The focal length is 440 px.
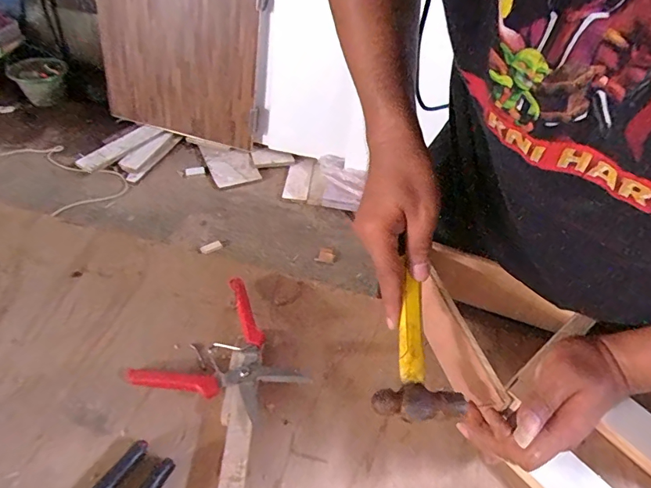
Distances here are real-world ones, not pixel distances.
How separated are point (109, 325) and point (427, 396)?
34.2 centimetres

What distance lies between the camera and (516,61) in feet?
0.79

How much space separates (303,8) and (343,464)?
5.479 ft

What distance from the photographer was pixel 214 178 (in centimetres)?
169.0

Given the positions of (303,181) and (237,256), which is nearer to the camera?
(237,256)

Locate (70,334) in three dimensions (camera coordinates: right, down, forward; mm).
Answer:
(-273, 96, 467)

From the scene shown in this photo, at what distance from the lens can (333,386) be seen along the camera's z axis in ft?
1.49

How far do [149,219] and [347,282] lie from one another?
2.381ft

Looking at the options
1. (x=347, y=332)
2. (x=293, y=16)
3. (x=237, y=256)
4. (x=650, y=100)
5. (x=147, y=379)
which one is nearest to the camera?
(x=650, y=100)

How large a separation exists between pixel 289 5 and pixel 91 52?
4.185 ft

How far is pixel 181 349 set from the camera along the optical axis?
1.531 feet

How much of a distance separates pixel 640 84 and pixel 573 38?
4.0 centimetres

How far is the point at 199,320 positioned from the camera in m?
0.50

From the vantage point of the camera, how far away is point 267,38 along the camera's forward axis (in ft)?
5.12

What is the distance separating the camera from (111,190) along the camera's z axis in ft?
5.24

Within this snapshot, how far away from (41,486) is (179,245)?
115.4 centimetres

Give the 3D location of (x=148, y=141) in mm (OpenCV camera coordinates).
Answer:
(-722, -416, 1782)

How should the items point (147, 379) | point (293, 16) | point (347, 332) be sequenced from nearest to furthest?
point (147, 379)
point (347, 332)
point (293, 16)

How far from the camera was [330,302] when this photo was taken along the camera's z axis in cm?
53.0

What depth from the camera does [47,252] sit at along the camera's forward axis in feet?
1.75

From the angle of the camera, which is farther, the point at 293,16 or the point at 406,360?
the point at 293,16

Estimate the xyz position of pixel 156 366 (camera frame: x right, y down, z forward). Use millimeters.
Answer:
(-175, 126, 451)

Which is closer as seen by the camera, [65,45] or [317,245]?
[317,245]
